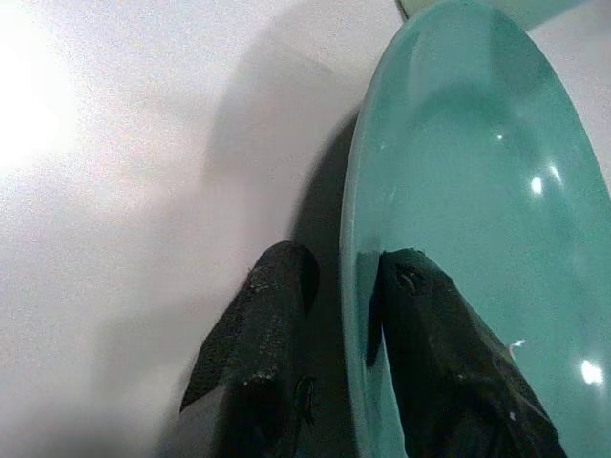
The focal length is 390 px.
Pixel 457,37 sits 0.132m from the camera.
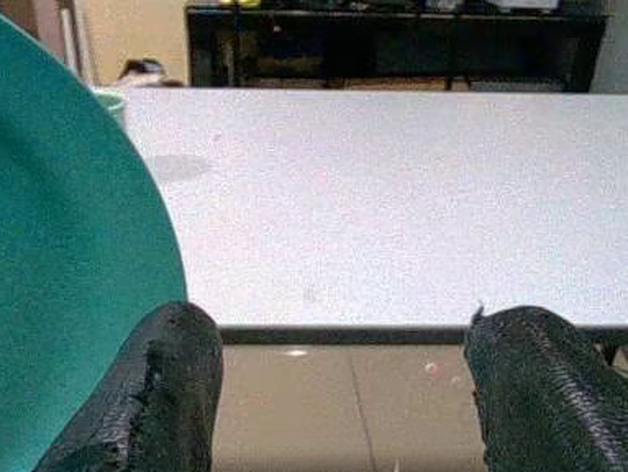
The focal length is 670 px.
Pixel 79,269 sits 0.191m from the camera.
